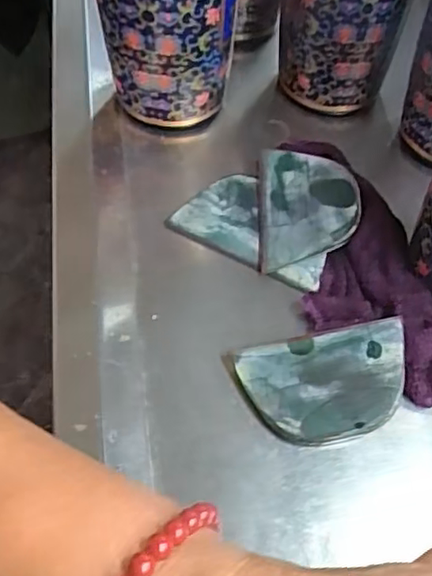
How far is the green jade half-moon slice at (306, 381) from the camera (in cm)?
32.2
